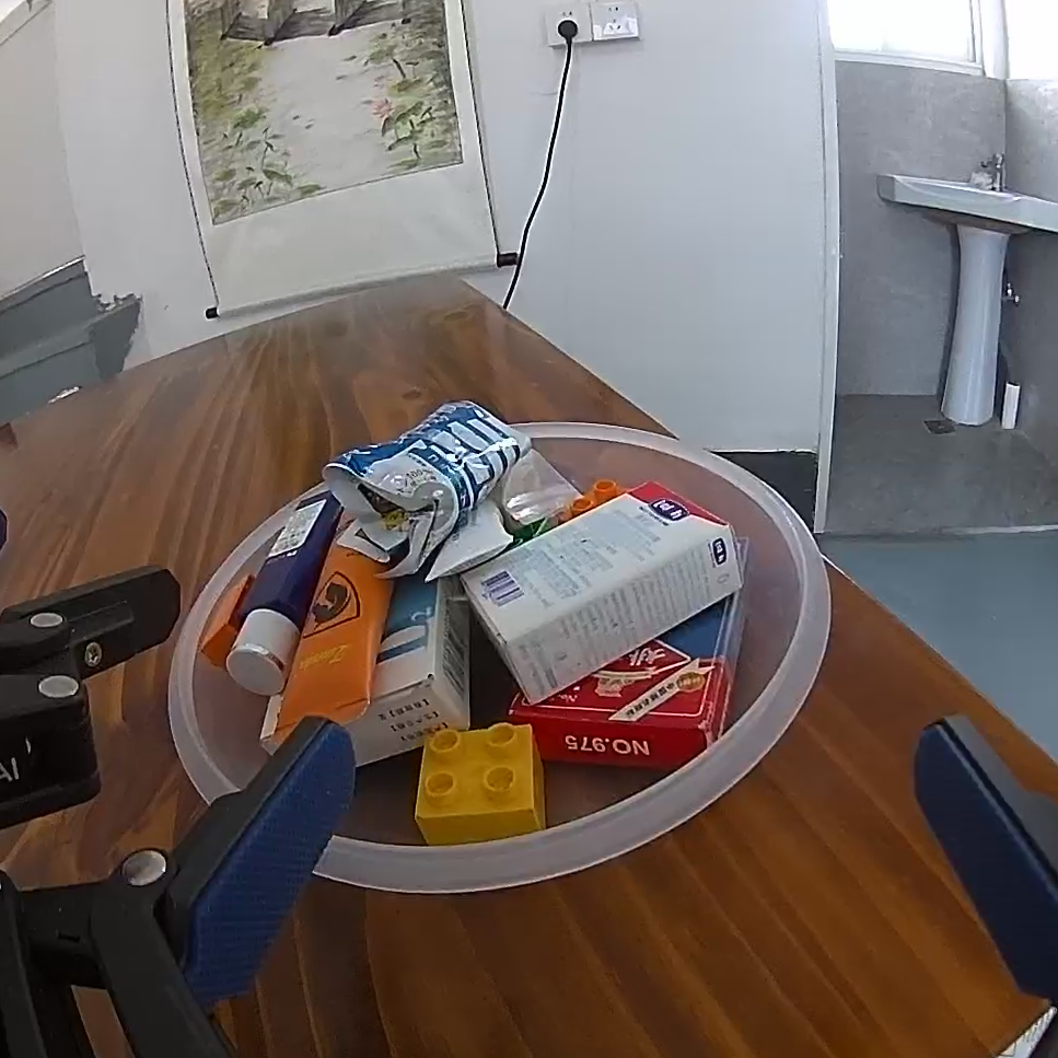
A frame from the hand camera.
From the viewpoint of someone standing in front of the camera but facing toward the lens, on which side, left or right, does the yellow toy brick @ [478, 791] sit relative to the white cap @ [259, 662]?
left

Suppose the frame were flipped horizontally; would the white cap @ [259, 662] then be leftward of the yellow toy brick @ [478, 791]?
no

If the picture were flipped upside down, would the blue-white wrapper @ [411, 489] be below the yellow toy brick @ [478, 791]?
yes

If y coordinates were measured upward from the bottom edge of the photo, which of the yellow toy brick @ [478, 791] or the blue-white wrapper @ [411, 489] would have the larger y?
the blue-white wrapper

